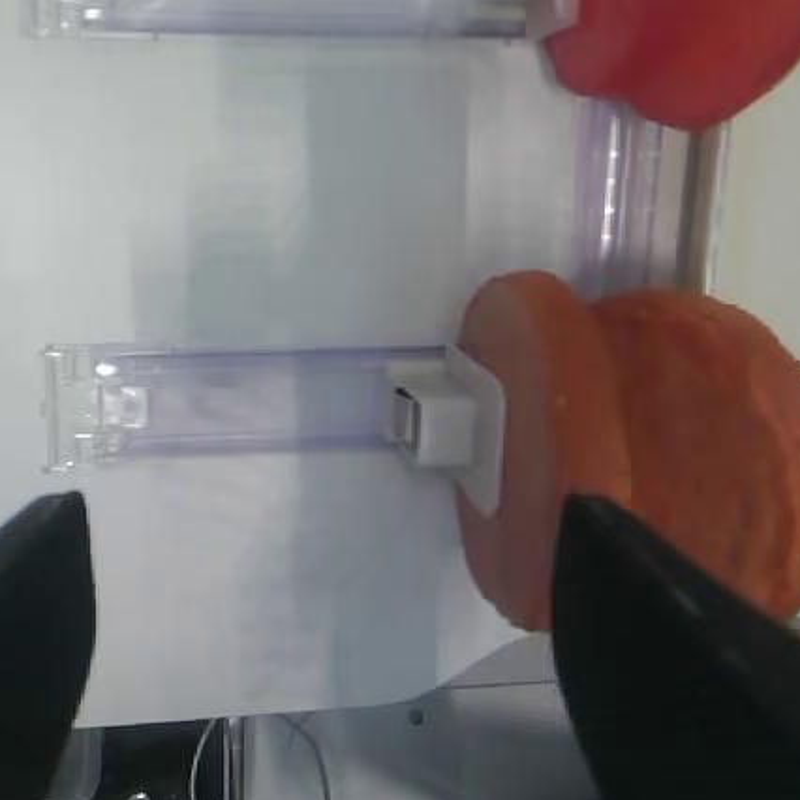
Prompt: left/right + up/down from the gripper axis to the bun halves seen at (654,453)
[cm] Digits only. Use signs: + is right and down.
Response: +9.1, +5.5

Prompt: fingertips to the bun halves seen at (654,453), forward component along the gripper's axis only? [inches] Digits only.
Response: 4.5

